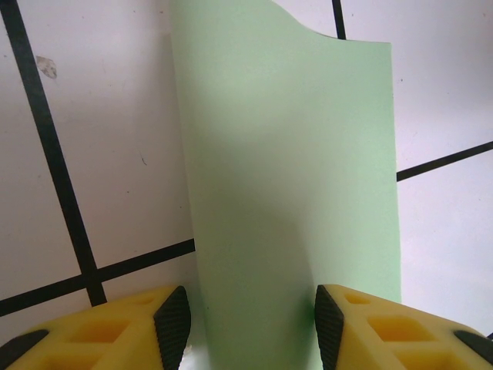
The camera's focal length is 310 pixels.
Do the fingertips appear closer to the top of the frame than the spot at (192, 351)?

yes

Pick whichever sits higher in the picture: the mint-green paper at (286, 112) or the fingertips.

the mint-green paper at (286, 112)

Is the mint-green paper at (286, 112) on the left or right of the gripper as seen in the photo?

right

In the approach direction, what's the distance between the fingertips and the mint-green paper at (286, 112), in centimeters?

3.1

